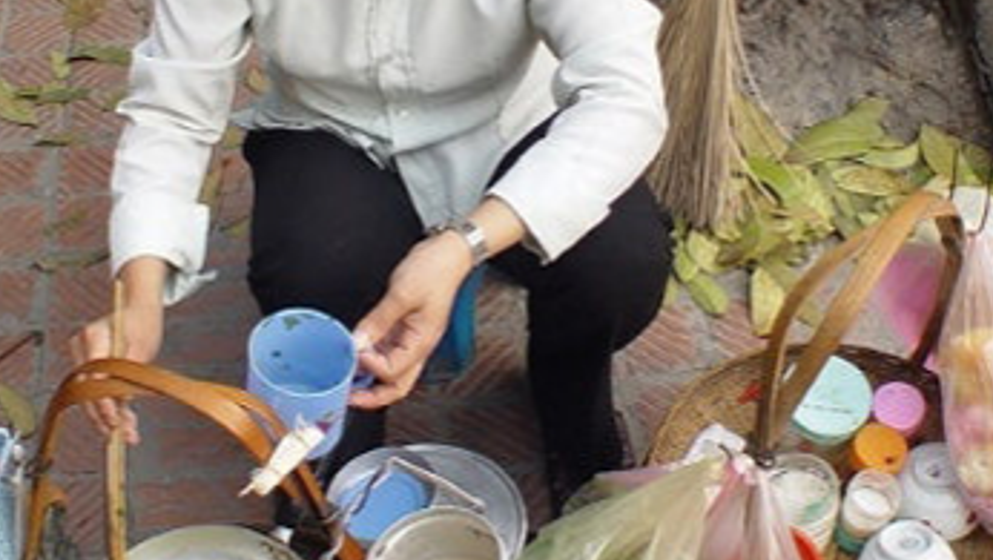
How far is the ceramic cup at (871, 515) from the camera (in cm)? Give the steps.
Opposite edges: (856, 473), (856, 555)
True size ≈ 11.1 cm
Size in pixels = 555 - 473 = 82 px
Focal length ≈ 1560 px
Depth = focal length · true size / size in pixels = 1560 · 11.1 / 82 = 211.2 cm
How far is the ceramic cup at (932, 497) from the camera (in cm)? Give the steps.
Opposite edges: (919, 443), (957, 541)
True size ≈ 14.3 cm
Size in pixels = √((957 - 919)² + (541 - 443)²) = 105 px
Depth = focal length · true size / size in pixels = 1560 · 14.3 / 105 = 212.5 cm
